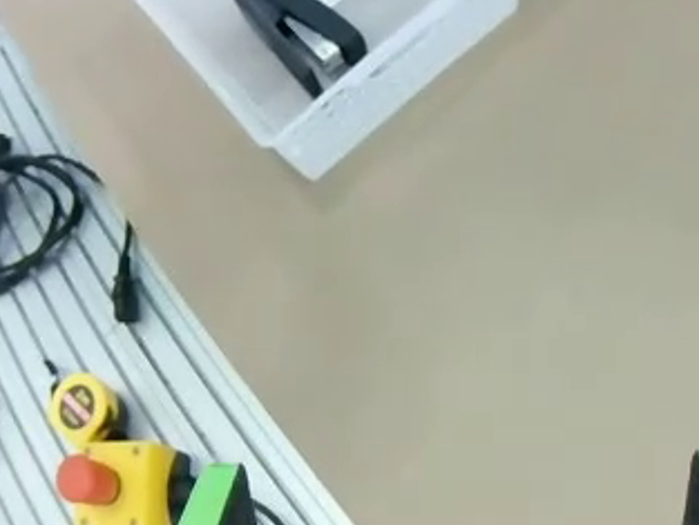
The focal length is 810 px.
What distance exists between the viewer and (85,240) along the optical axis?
78.3cm

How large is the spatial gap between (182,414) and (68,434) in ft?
0.33

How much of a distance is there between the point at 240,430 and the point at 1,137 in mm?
457

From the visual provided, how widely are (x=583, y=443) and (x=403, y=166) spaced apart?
0.21 meters

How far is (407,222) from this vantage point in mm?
516

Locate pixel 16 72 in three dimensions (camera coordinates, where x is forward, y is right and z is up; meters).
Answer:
(0.924, -0.413, 0.227)

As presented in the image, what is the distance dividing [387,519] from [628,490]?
0.14 metres

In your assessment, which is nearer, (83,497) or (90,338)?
(83,497)

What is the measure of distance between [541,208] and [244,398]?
301 millimetres

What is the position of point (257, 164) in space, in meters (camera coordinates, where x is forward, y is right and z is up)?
(0.572, -0.066, 0.069)

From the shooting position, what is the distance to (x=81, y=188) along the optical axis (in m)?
0.81

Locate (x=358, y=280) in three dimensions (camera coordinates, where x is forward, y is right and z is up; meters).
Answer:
(0.512, 0.005, -0.011)

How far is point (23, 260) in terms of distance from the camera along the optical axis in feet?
2.57

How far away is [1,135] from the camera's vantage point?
2.811ft

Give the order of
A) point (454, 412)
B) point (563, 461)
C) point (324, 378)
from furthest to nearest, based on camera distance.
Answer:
point (324, 378) → point (454, 412) → point (563, 461)

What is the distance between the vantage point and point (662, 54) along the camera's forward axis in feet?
1.63

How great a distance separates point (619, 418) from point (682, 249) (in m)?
0.11

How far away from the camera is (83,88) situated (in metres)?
0.67

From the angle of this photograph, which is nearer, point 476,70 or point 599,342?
point 599,342

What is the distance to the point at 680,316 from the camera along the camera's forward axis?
17.13 inches

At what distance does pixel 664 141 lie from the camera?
1.560ft

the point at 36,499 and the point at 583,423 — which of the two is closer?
the point at 583,423

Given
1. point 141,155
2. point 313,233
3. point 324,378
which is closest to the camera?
point 324,378
